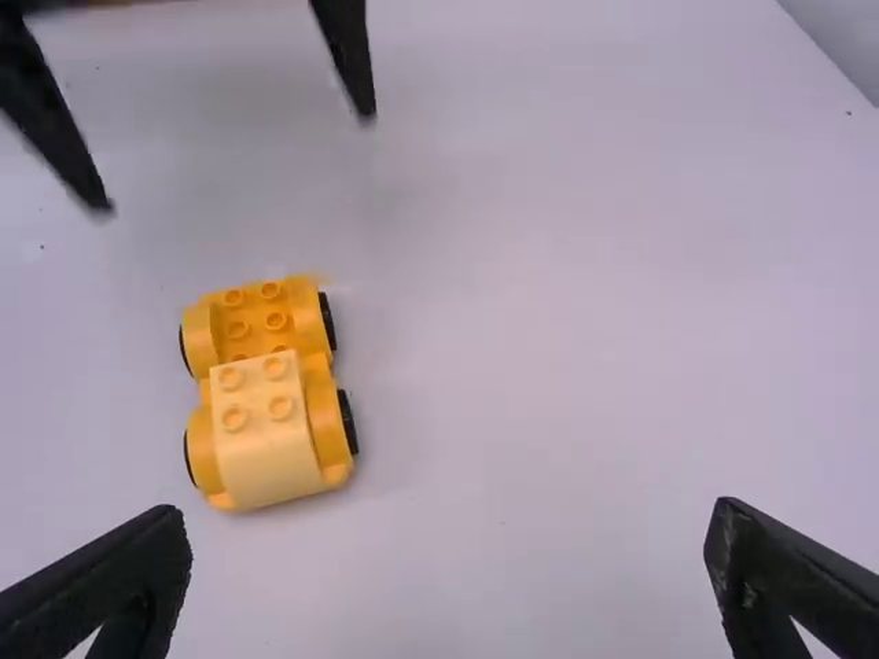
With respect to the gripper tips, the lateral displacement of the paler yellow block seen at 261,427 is 6.4cm to the left.
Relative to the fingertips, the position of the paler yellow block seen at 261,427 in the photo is higher.
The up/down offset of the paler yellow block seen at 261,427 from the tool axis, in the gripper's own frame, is 3.9cm down.
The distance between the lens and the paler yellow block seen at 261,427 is 18.9cm.
